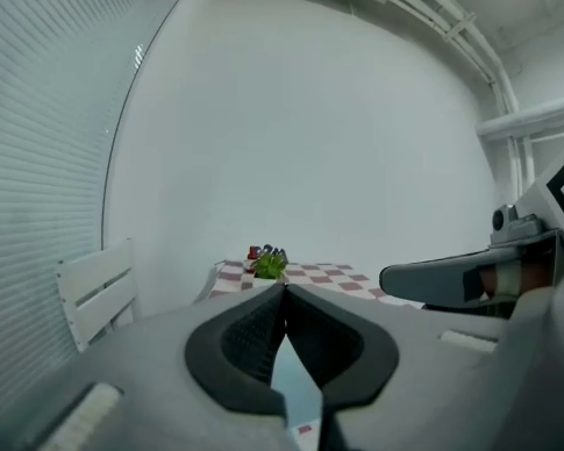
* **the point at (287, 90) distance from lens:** 30 inches
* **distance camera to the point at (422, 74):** 35 inches
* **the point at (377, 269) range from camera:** 38 inches
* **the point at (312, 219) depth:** 34 inches
